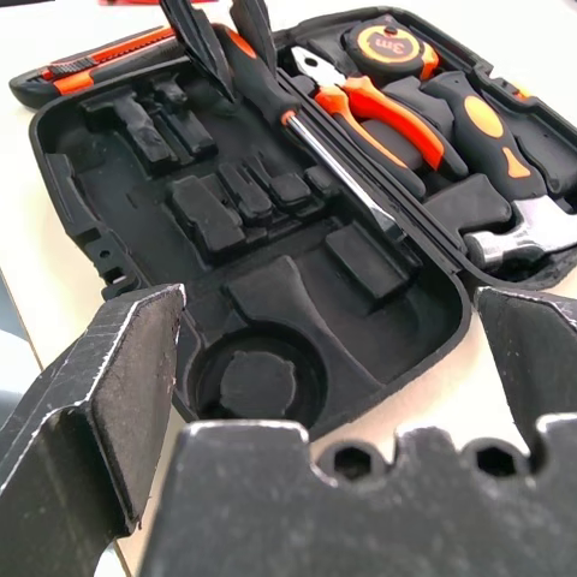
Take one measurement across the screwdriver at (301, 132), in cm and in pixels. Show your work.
True size ≈ 15.3 cm
Opposite edges: (218, 38), (397, 240)
Size in pixels = √((397 - 218)² + (240 - 38)²) = 270 px
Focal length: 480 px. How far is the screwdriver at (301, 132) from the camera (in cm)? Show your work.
Distance from the camera = focal length × true size / size in pixels = 480 × 15.3 / 270 = 27.2 cm
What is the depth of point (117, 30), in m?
0.377
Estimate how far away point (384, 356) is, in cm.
22.2
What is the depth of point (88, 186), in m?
0.270
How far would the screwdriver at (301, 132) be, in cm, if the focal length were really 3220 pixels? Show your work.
Distance from the camera = focal length × true size / size in pixels = 3220 × 15.3 / 270 = 182.5 cm
